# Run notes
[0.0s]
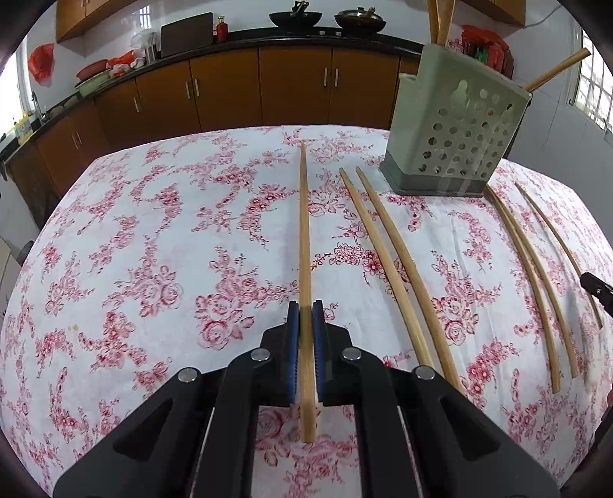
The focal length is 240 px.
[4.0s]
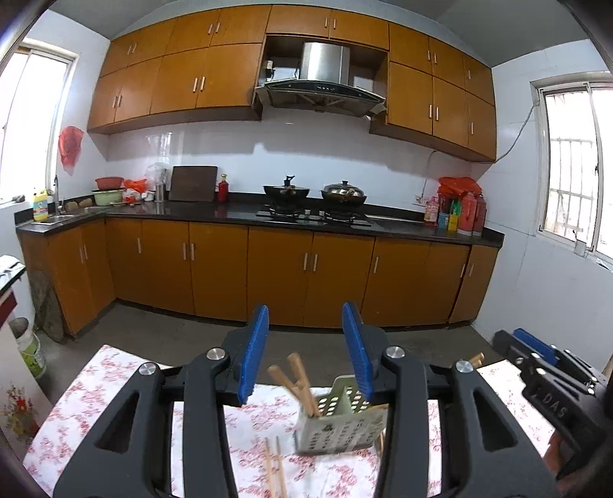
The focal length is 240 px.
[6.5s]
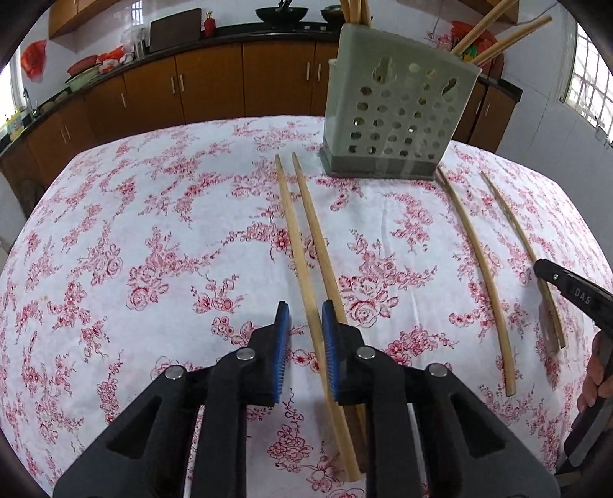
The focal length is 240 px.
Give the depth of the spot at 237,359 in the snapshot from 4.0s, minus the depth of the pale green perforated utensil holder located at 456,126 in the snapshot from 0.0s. -6 centimetres
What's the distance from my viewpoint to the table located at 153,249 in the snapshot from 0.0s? 15 centimetres
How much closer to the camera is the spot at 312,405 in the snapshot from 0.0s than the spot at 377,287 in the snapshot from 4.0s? 136 centimetres
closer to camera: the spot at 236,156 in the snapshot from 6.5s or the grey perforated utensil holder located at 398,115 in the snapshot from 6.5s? the grey perforated utensil holder located at 398,115 in the snapshot from 6.5s
